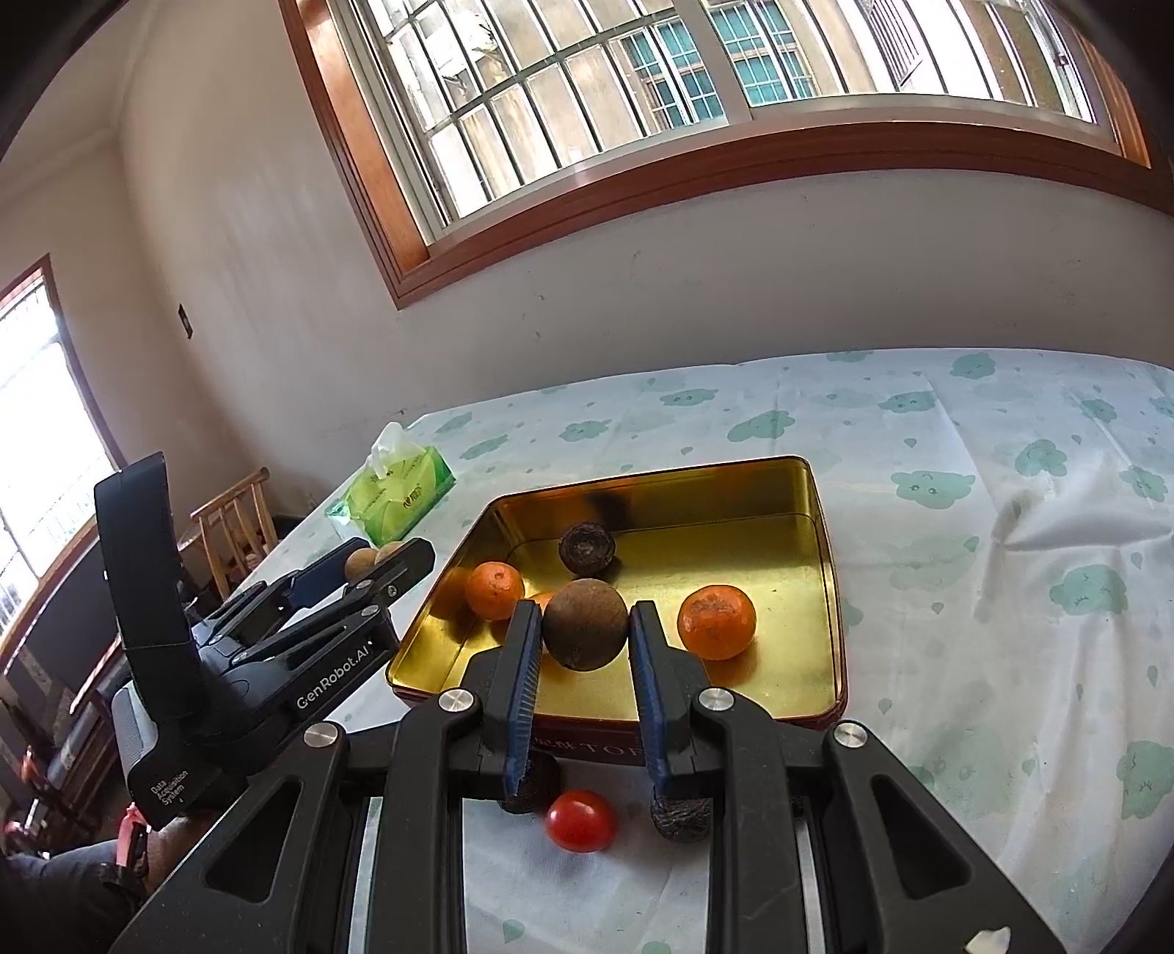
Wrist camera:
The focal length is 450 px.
Going straight from the red tomato at (x=580, y=820) to the dark wrinkled fruit at (x=588, y=547) covers 7.3 in.
The dark wrinkled fruit at (x=588, y=547) has a width of 1.5 in.
From the camera's viewpoint, the closer of the dark wrinkled fruit at (x=588, y=547) and the red tomato at (x=580, y=820) is the red tomato.
